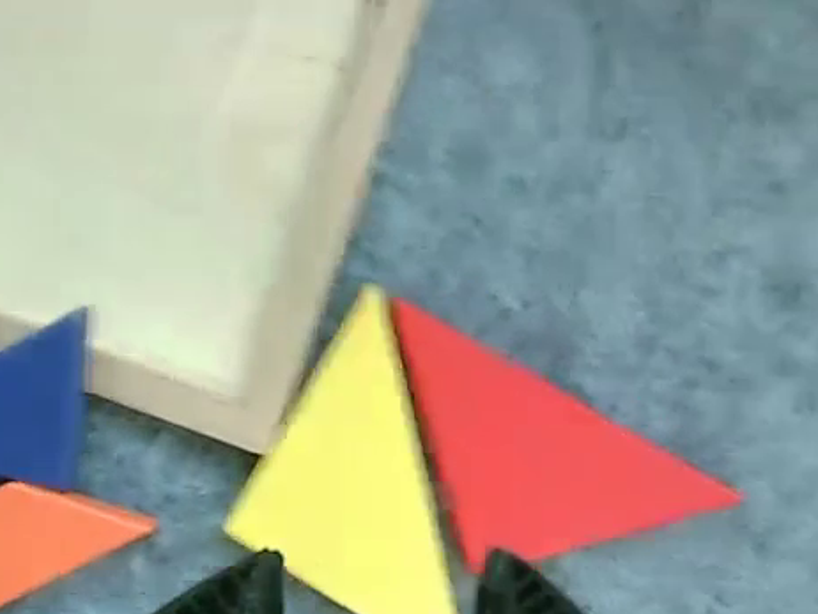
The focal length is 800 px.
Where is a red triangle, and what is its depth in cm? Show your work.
Pixel: (546, 478)
Edges: (470, 566), (569, 397)
Size in pixels = √((569 − 470)² + (566 − 397)²) = 196 px
Actual size ≈ 4.7 cm
Distance from the camera = focal length × actual size / size in pixels = 800 × 4.7 / 196 = 19.2 cm
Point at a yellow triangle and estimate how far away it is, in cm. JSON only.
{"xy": [337, 499], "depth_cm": 18.8}
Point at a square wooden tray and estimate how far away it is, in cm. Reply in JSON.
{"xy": [6, 163], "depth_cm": 18.4}
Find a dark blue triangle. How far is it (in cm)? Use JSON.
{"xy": [6, 420], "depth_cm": 17.9}
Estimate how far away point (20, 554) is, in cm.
18.5
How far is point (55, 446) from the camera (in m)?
0.180
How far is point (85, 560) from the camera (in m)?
0.186
